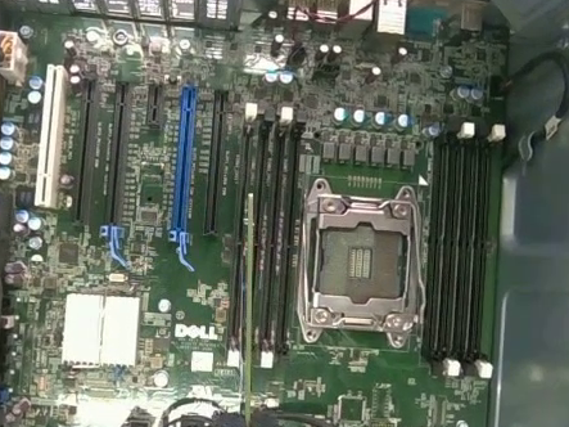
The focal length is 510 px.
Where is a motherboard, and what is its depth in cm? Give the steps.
Position in the image: (143, 142)
Edges: (13, 235), (495, 257)
Apparent size = sqrt((495 - 13)^2 + (257 - 235)^2) = 483 px
True size ≈ 30.7 cm
Distance from the camera = focal length * true size / apparent size = 510 * 30.7 / 483 = 32.4 cm
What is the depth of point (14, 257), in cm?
31.3
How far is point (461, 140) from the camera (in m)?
0.318
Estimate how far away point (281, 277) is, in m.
0.318
